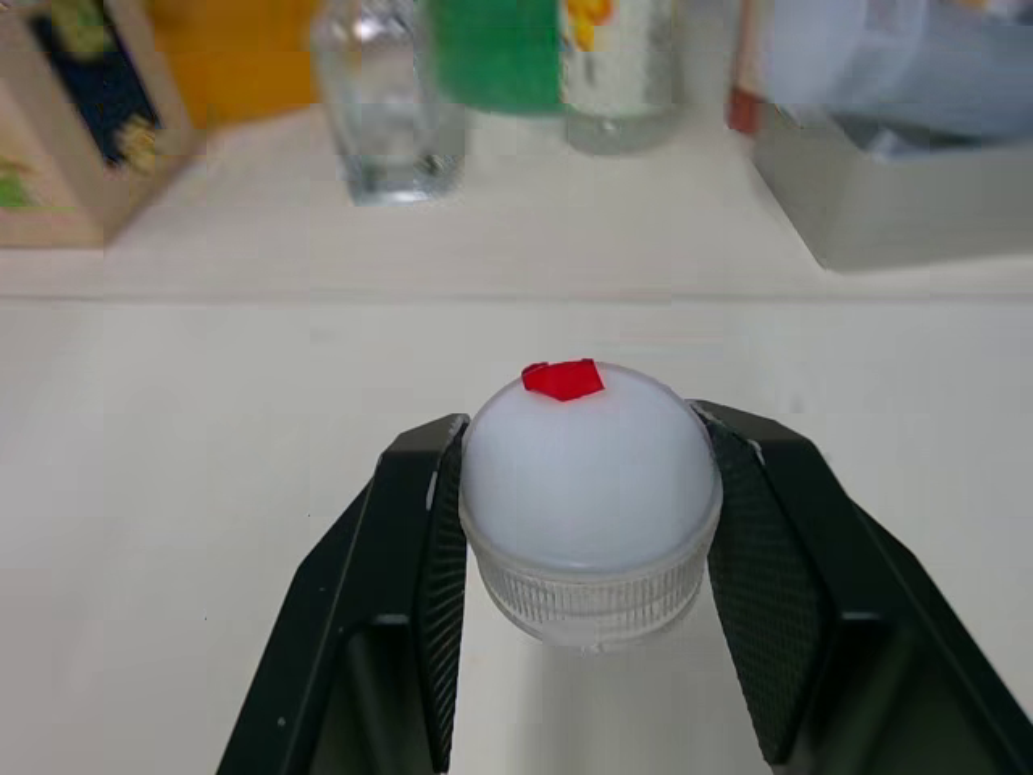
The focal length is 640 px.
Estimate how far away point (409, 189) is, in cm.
33.7
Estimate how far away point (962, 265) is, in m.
0.271
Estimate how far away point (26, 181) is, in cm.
30.0
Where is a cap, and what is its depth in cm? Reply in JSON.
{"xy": [589, 491], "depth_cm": 7.8}
